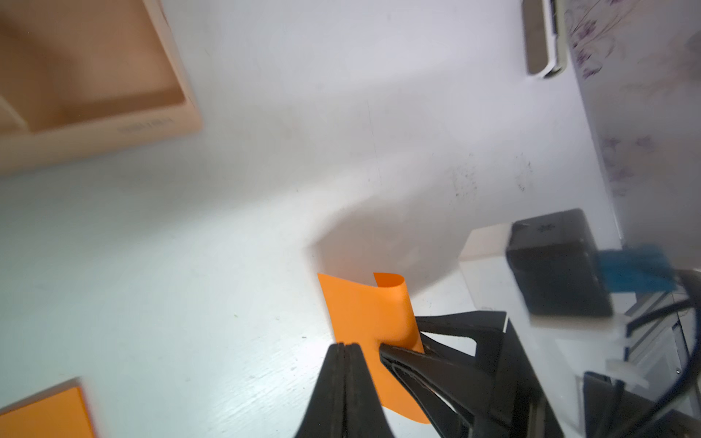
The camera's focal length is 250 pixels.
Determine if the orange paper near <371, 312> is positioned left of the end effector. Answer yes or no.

No

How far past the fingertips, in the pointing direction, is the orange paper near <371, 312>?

About 6.8 cm

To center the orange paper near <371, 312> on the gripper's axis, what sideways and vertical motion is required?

1.8 cm right / 5.2 cm down

